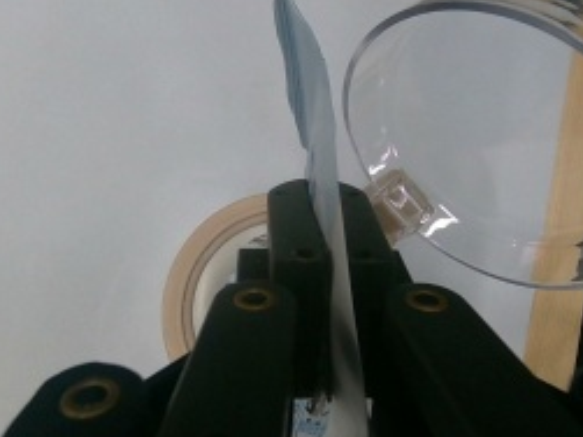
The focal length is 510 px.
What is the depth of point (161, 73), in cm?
26.2
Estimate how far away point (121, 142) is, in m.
0.256
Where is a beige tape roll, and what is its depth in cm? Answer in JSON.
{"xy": [200, 270], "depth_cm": 16.3}
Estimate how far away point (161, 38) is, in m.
0.265
